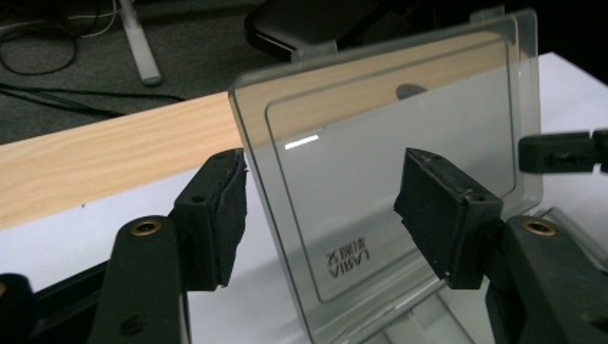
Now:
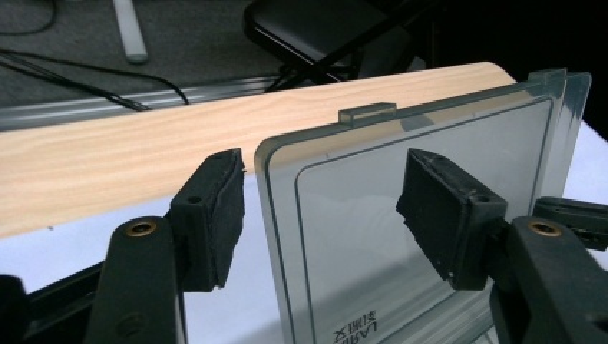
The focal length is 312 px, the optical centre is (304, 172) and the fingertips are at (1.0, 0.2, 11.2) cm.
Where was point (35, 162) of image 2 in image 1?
[67, 158]
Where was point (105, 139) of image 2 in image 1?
[123, 134]
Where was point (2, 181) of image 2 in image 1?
[40, 175]
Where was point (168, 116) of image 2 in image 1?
[176, 110]
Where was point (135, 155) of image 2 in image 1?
[151, 145]
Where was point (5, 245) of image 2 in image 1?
[43, 224]
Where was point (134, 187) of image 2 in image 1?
[152, 171]
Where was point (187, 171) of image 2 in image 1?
[198, 154]
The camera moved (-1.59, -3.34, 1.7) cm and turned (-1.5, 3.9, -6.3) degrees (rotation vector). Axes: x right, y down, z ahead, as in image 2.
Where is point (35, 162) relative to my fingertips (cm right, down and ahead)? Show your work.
In image 1: (67, 158)
Lens distortion: small
Corrected for the turn = (67, 158) rotated by (1.5, -3.9, 6.3) degrees = (35, 120)
Parallax in y = 120 - 162 = -42 px
Pixels from centre = 120 - 172 = -52 px
Depth = (focal length * move down - pixels from centre * move ahead) / parallax = (312 * (-3.34) - (-52) * 1.7) / (-42) = (-1042.08 - (-88.4)) / (-42) = -953.68 / (-42) = 22.7 cm
Right of the camera ~ -19.8 cm
Down from the camera ~ -0.7 cm
Offset = (right, down, depth) - fingertips = (-19.8, -0.7, 22.7) - (1.0, 0.2, 11.2) = (-20.8, -0.9, 11.5) cm
If I closed now, would that point be between the fingertips? no
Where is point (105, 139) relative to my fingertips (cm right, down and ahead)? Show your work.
In image 1: (123, 134)
Lens distortion: small
Corrected for the turn = (123, 134) rotated by (1.5, -3.9, 6.3) degrees = (99, 102)
Parallax in y = 102 - 139 = -37 px
Pixels from centre = 102 - 172 = -70 px
Depth = (focal length * move down - pixels from centre * move ahead) / parallax = (312 * (-3.34) - (-70) * 1.7) / (-37) = (-1042.08 - (-119)) / (-37) = -923.08 / (-37) = 24.9 cm
Right of the camera = (x - centre x) * depth / focal length = (105 - 304) * 24.9 / 312 = -15.9 cm
Down from the camera = (y - centre y) * depth / focal length = (139 - 172) * 24.9 / 312 = -2.6 cm
Offset = (right, down, depth) - fingertips = (-15.9, -2.6, 24.9) - (1.0, 0.2, 11.2) = (-16.9, -2.8, 13.7) cm
If I closed now, would that point be between the fingertips? no
